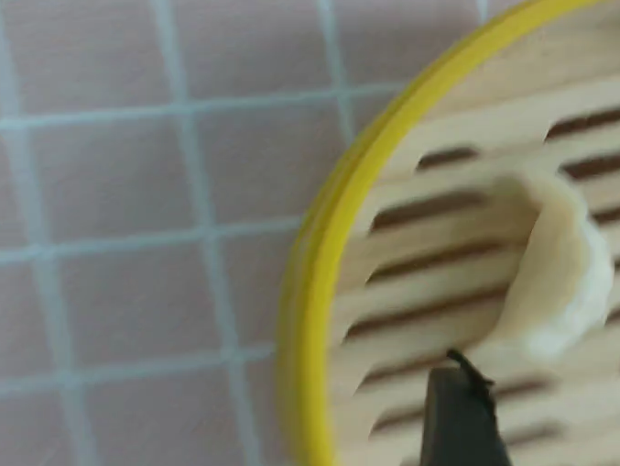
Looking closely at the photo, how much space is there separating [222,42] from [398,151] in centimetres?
7.2

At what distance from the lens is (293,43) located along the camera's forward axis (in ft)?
0.897

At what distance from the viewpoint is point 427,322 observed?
246mm

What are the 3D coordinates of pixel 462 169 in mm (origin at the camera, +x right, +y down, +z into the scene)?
(46, -19, 248)

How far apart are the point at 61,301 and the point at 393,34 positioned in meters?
0.140

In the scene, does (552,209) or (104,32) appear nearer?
(552,209)

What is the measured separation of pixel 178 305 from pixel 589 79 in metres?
0.147

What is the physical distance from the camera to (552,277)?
9.54 inches

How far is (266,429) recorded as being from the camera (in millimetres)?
271

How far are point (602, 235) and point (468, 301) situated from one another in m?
0.046

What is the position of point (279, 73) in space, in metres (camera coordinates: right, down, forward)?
(-0.010, -0.053, 0.273)

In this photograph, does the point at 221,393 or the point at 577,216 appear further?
the point at 221,393

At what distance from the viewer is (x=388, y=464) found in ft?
0.782

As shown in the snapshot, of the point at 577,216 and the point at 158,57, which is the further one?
the point at 158,57

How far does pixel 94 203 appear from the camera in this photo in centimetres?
26.7

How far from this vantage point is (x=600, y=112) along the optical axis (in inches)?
9.93

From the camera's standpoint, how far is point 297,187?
0.272 meters

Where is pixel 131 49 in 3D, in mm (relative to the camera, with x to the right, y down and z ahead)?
(-58, -60, 268)

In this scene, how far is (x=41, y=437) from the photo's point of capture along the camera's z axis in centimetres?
26.7

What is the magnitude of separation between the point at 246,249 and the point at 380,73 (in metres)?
0.074

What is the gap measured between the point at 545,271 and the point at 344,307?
5.9cm
